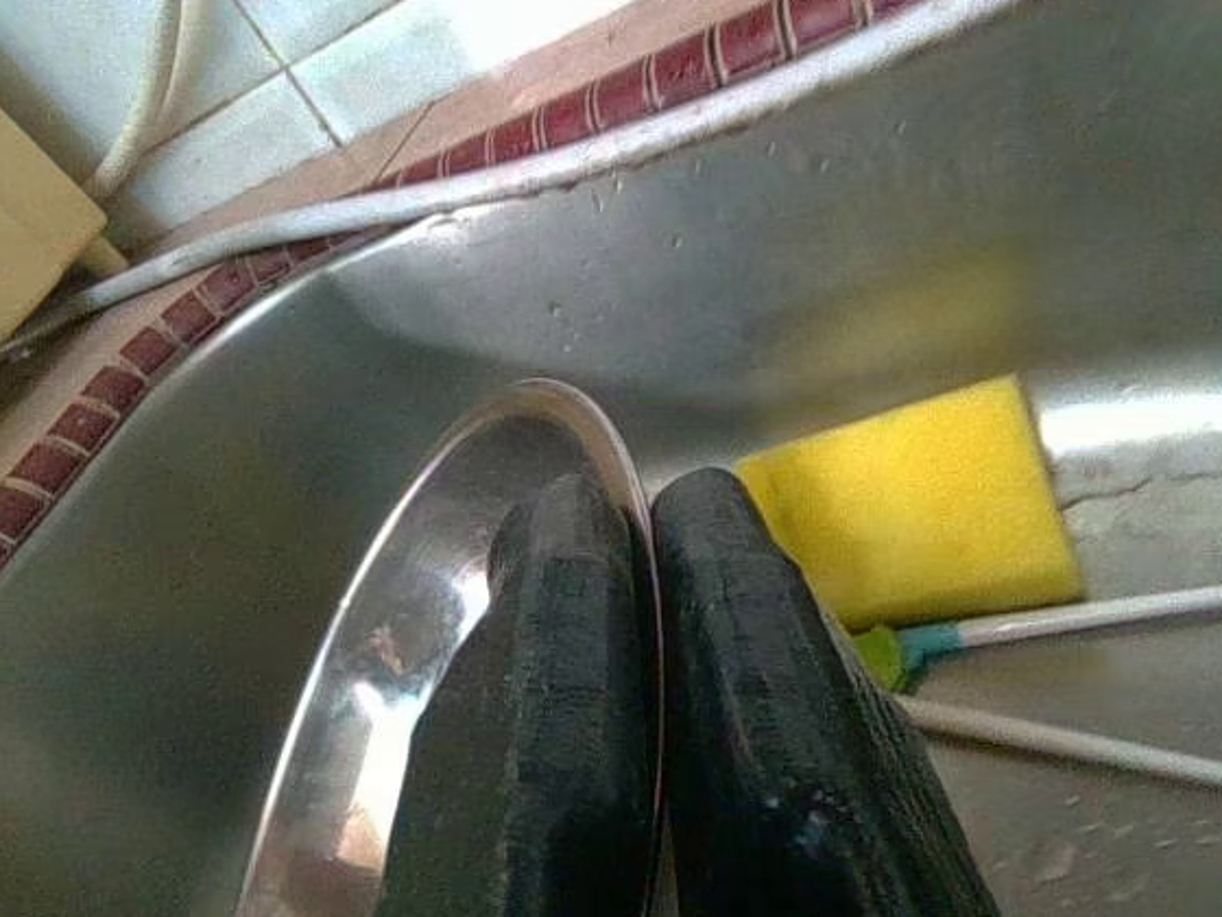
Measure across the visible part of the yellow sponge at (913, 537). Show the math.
Actual size ≈ 6.3 cm
Opposite edges: (877, 417), (939, 619)
Size in pixels = √((939 - 877)² + (619 - 417)²) = 211 px
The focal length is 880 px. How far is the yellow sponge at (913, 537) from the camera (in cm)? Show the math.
Depth = focal length · actual size / size in pixels = 880 · 6.3 / 211 = 26.3 cm
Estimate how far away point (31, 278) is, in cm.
35.8
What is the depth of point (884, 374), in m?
0.268
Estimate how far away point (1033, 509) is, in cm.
24.3
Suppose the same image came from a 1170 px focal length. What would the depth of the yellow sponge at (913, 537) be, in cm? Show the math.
Depth = focal length · actual size / size in pixels = 1170 · 6.3 / 211 = 34.9 cm
